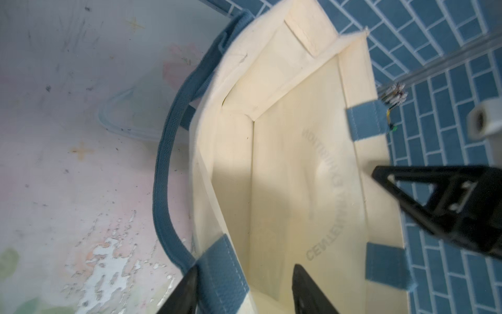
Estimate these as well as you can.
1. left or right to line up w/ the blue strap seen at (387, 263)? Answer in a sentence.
Horizontally, the blue strap seen at (387, 263) is offset from the gripper to the right.
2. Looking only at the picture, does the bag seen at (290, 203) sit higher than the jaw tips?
Yes.
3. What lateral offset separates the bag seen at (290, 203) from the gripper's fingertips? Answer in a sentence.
With respect to the gripper tips, the lateral displacement of the bag seen at (290, 203) is 7 centimeters to the right.
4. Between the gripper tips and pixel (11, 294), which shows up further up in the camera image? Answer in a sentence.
The gripper tips are further up in the camera image.
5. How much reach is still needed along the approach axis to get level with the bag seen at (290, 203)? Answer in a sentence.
The approach-axis offset between the TCP and the bag seen at (290, 203) is 15 centimeters.
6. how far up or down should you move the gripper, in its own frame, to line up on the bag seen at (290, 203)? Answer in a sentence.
The TCP, moving up or down in the tool frame to center on the bag seen at (290, 203), needs to go 8 centimeters down.
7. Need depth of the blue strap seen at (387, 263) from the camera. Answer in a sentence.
The depth of the blue strap seen at (387, 263) is 17 centimeters.
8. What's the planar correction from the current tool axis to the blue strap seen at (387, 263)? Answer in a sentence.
The in-plane displacement from the gripper axis to the blue strap seen at (387, 263) amounts to 14 centimeters to the right and 7 centimeters down.
